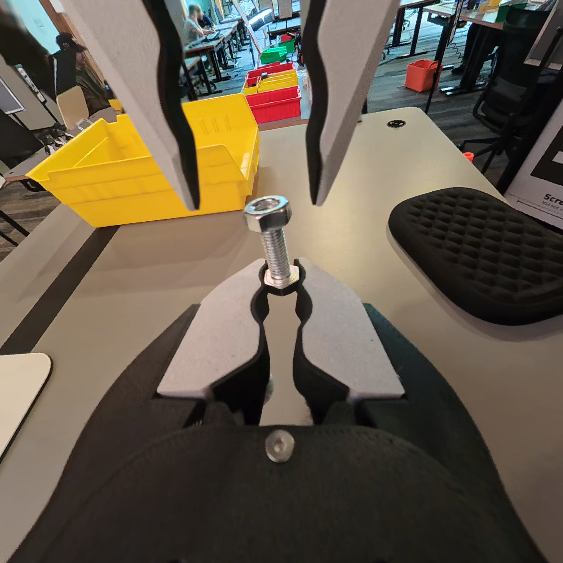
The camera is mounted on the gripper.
[INFO] 3D distance between the spot at (352, 173) and the spot at (488, 308) (centimetres): 28.1
[INFO] the spot at (273, 270) z distance from camera (centimetres): 10.5
[INFO] the spot at (58, 380) range from camera (centimetres): 24.1
[INFO] the spot at (534, 26) / the spot at (506, 100) distance (centimetres): 41.9
[INFO] the spot at (403, 78) depth estimate (centimetres): 388.0
